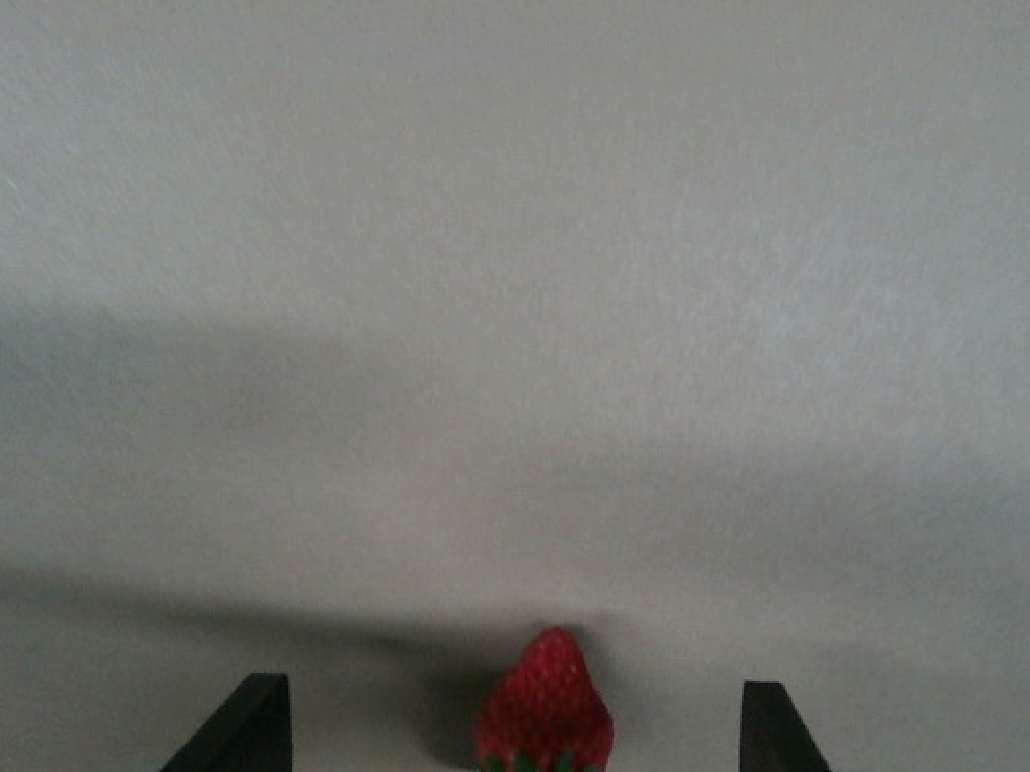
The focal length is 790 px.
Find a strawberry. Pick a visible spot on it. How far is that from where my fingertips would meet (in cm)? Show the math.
Where the fingertips would meet: pixel (516, 727), depth ≈ 16.4 cm
Strawberry: pixel (544, 726), depth ≈ 16.9 cm
Ahead = object depth - fingertip depth = 16.9 - 16.4 = 0.5 cm
Right of the fingertips ≈ 0.6 cm
Down from the fingertips ≈ 0.2 cm
Straight-line distance = √(ahead² + right² + down²) = √(0.5² + 0.6² + 0.2²) = 0.8 cm
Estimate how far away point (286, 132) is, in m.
0.17
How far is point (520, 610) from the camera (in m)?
0.18
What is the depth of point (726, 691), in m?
0.19
